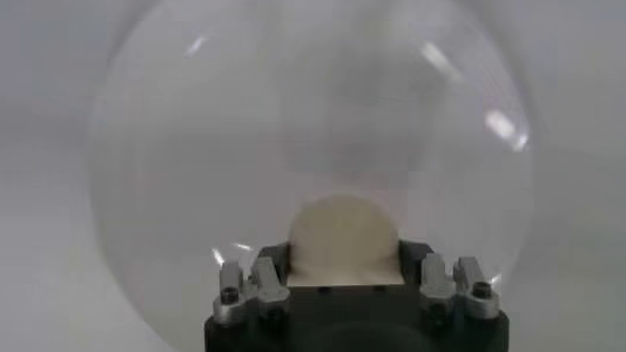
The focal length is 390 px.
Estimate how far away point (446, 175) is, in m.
0.296
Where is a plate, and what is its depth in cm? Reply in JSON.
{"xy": [310, 110], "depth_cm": 29.3}
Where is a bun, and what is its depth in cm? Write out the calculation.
Location: (343, 237)
Edges: (288, 240), (398, 240)
Span in the image = 398 − 288 = 110 px
Real span ≈ 6.4 cm
Depth = focal length × real span ÷ span in the image = 390 × 6.4 ÷ 110 = 22.7 cm
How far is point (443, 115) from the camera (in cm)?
29.4
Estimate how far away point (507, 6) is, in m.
0.304
